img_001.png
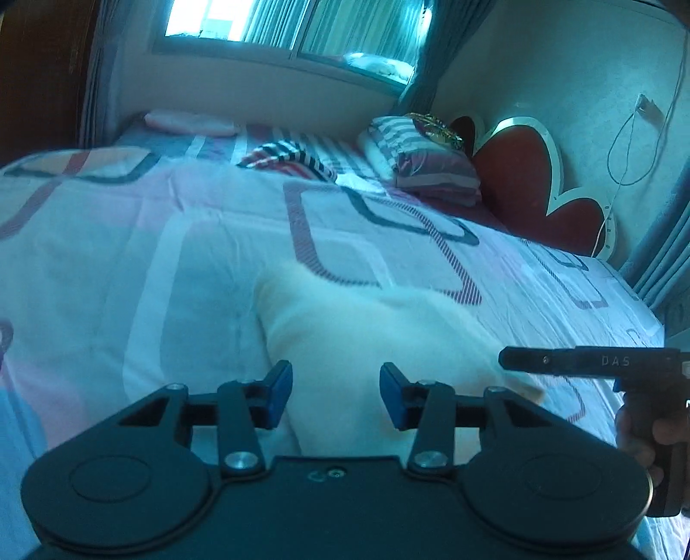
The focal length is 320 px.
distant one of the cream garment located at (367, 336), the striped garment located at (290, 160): The striped garment.
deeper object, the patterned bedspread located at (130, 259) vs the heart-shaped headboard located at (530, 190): The heart-shaped headboard.
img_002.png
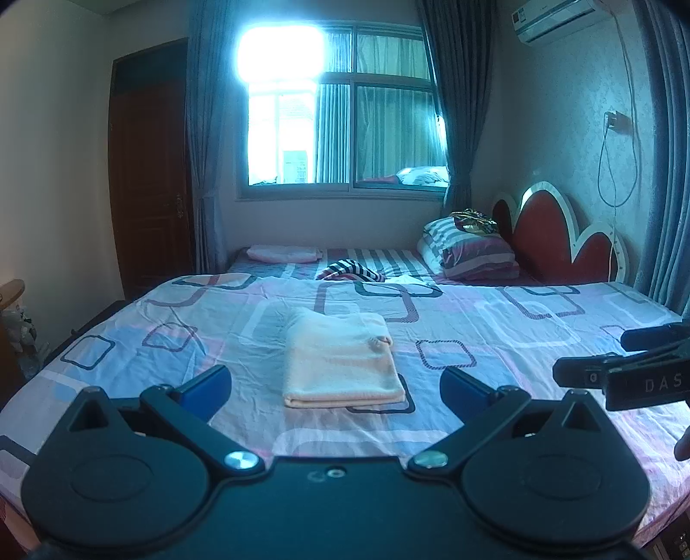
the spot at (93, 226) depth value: 209 centimetres.
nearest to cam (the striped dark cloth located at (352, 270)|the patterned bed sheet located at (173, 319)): The patterned bed sheet.
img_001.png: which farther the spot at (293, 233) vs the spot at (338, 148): The spot at (338, 148).
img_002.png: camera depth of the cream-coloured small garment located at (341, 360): 53 centimetres.
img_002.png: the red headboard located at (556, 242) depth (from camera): 152 centimetres.
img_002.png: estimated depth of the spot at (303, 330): 59 centimetres.
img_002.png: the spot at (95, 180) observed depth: 202 centimetres.
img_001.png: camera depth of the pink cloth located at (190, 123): 131 centimetres.
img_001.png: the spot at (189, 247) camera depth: 28 centimetres.
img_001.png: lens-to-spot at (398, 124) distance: 157 centimetres.
